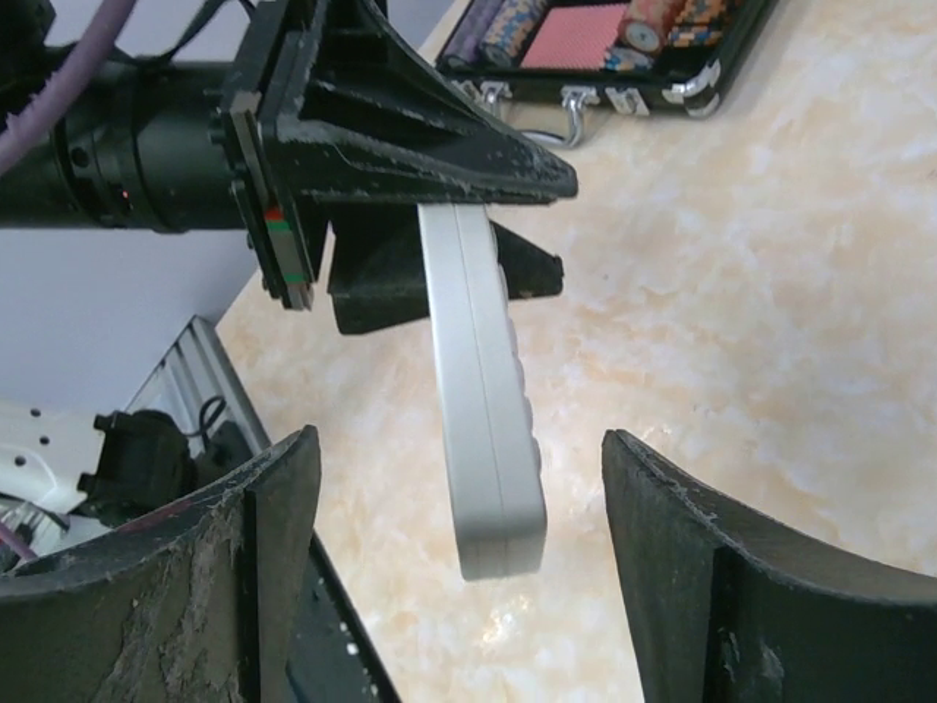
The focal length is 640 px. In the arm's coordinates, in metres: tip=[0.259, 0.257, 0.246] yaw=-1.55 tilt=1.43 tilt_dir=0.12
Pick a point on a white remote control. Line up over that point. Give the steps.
White remote control: pixel (488, 416)
Going straight down, the gripper lands at: (460, 443)
Error right in the picture ≈ 0.009 m
Error up in the picture ≈ 0.004 m
Picture right, in the arm's axes = (cos(yaw), sin(yaw)) = (cos(-1.55), sin(-1.55)) = (0.021, -1.000)
Picture up, in the arm's axes = (-sin(yaw), cos(yaw)) = (1.000, 0.021)
Move = error right · picture right + error up · picture up = 0.009 · (0.021, -1.000) + 0.004 · (1.000, 0.021) = (0.004, -0.009) m
Target = tip + move = (0.259, 0.257) + (0.004, -0.009) = (0.263, 0.248) m
Length of the move = √(0.004² + (-0.009)²) = 0.010 m
Lined up already (within 0.02 m)? 0.010 < 0.02, so yes
